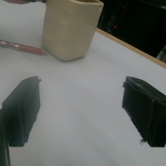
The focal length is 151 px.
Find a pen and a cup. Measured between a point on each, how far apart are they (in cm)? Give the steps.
Pen: at (4, 43), depth ≈ 27.7 cm
Cup: at (72, 27), depth ≈ 24.4 cm
Difference in the image plane ≈ 12.6 cm
Depth difference = 27.7 - 24.4 = 3.3 cm
Straight-line distance = √(difference in the image plane² + depth difference²) = √(12.6² + 3.3²) = 13.0 cm
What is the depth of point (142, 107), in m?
0.080
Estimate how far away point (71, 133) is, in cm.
17.2
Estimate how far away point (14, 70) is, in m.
0.237
